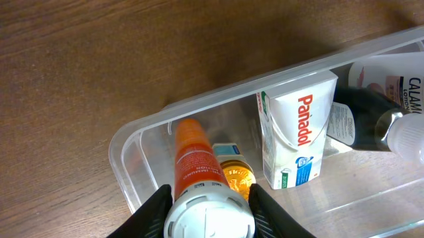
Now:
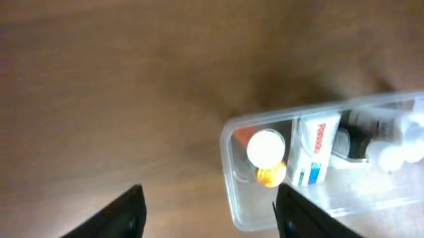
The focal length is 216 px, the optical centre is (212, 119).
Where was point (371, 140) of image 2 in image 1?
[396, 114]
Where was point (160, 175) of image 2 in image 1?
[82, 203]
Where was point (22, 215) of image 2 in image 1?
out of view
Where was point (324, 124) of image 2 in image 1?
[309, 97]
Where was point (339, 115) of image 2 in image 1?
[334, 77]
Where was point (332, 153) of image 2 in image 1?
[327, 136]
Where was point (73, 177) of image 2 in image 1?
out of view
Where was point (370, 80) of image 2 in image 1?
[375, 12]
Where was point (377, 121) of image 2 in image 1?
[401, 78]
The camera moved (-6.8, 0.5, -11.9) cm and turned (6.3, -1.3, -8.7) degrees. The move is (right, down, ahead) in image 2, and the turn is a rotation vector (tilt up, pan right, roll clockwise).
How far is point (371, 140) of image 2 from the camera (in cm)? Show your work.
Match in image 1: (396, 114)
Lens distortion: small
With the camera's turn undone = (396, 114) rotated by (-6.3, 1.3, 8.7) degrees = (403, 167)
Disparity in x = 403 − 371 = 32 px
Pixels from centre = 403 − 212 = 191 px
Depth = (focal length × move right − pixels from centre × move ahead) / disparity = (216 × (-6.8) − 191 × (-11.9)) / 32 = (-1468.8 − (-2272.9)) / 32 = 804.1 / 32 = 25.1 cm
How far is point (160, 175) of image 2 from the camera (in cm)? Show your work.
Match in image 1: (82, 203)
Lens distortion: small
With the camera's turn undone = (82, 203) rotated by (-6.3, 1.3, 8.7) degrees = (70, 209)
Disparity in x = 70 − 160 = -90 px
Pixels from centre = 70 − 212 = -142 px
Depth = (focal length × move right − pixels from centre × move ahead) / disparity = (216 × (-6.8) − (-142) × (-11.9)) / (-90) = (-1468.8 − 1689.8) / (-90) = -3158.6 / (-90) = 35.1 cm
